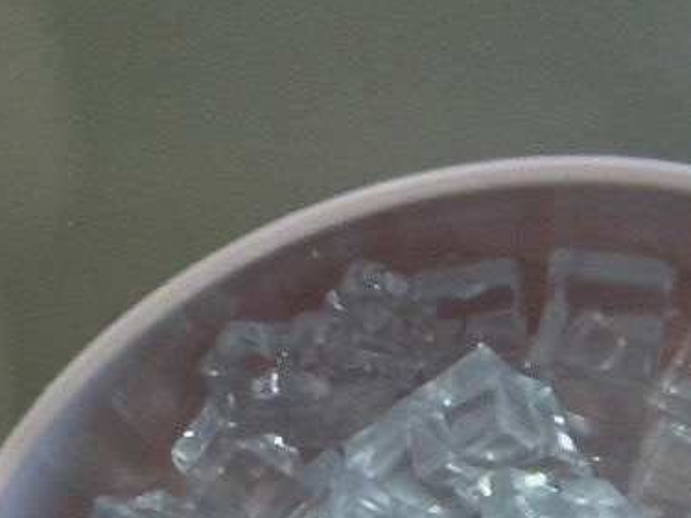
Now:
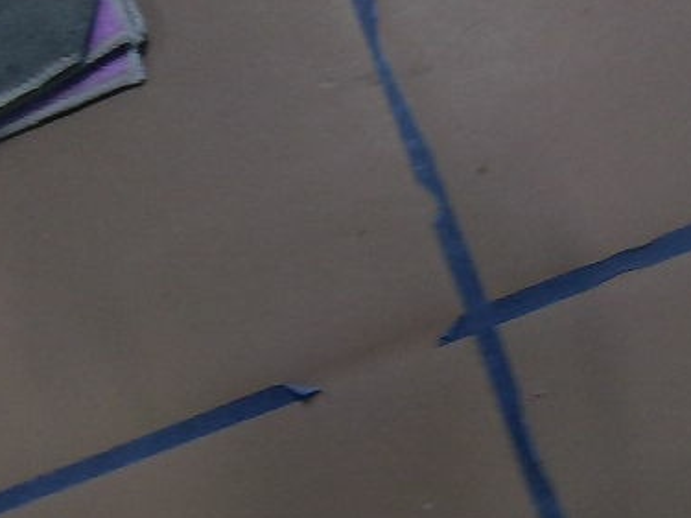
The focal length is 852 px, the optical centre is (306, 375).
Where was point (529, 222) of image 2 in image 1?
out of view
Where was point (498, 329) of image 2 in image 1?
out of view
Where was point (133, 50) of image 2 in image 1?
out of view
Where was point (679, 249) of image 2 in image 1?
out of view
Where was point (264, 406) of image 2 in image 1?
out of view
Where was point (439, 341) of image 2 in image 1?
out of view
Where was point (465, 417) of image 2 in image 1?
out of view
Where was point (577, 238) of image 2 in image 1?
out of view
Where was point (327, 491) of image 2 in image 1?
out of view
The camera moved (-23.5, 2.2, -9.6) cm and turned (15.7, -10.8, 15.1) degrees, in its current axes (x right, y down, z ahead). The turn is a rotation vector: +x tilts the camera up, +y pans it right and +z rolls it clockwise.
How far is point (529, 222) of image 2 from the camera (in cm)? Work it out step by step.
Match in image 1: out of view, so can't triangulate
Depth: about 34.8 cm
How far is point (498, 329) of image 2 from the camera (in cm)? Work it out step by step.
Match in image 1: out of view, so can't triangulate
Depth: about 34.8 cm
